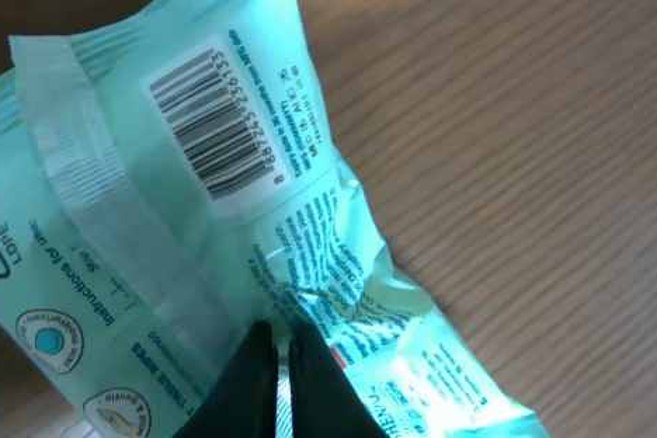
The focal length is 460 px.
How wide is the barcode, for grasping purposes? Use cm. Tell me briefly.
My estimate is 1.8 centimetres.

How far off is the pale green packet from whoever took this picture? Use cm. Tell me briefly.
The pale green packet sits about 9.6 centimetres away.

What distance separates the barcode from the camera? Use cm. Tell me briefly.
Around 9.4 centimetres.

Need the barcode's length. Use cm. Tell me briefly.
close to 2.9 centimetres

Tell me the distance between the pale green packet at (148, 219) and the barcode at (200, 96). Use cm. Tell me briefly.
I'd say 2.8 centimetres.

